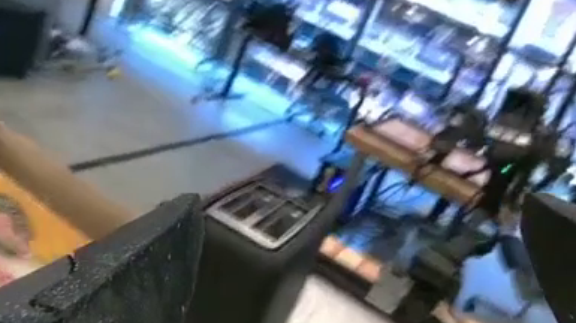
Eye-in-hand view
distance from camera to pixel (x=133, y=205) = 226 cm
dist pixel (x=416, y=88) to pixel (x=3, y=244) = 391 cm
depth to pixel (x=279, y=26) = 412 cm
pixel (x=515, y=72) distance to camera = 370 cm
